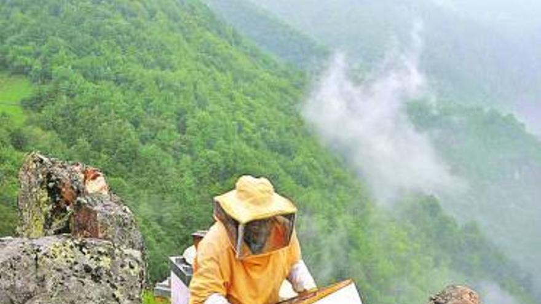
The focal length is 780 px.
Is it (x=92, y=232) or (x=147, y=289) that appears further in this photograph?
(x=147, y=289)

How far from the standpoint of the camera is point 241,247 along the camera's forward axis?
680cm

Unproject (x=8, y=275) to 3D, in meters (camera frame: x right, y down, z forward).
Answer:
(-2.00, 0.94, 5.98)

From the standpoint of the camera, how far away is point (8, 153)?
53906mm

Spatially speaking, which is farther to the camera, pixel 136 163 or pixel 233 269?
pixel 136 163

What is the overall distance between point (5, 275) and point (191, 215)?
5413 cm

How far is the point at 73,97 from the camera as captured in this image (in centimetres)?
7606

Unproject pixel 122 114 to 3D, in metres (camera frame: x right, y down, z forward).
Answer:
(-14.86, -3.77, 78.69)

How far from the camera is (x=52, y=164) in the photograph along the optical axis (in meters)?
10.2

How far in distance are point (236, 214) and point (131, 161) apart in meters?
62.7

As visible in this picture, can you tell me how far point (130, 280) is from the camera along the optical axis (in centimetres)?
638

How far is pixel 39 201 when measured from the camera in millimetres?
9914

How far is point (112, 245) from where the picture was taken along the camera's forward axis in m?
6.61

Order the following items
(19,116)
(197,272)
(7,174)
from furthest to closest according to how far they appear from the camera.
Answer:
(19,116) > (7,174) > (197,272)

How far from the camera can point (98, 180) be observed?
35.5ft

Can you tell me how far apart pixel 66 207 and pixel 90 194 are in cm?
48

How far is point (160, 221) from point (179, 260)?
165ft

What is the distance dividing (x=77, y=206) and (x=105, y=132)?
60.3m

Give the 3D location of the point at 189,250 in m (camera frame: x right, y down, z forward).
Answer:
(-0.87, 1.06, 8.39)

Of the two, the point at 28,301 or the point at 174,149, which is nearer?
the point at 28,301

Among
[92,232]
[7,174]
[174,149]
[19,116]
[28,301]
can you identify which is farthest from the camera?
[174,149]

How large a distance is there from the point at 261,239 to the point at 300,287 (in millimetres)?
894

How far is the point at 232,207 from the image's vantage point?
6770mm
